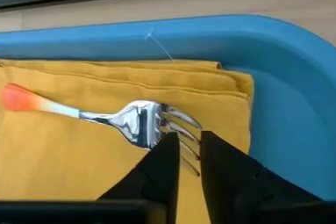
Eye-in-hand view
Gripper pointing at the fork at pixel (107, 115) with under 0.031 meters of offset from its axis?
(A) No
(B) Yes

A

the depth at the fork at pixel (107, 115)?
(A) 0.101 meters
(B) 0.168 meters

B

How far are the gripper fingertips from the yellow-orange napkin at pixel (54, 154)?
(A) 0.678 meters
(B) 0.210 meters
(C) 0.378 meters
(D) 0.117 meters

D

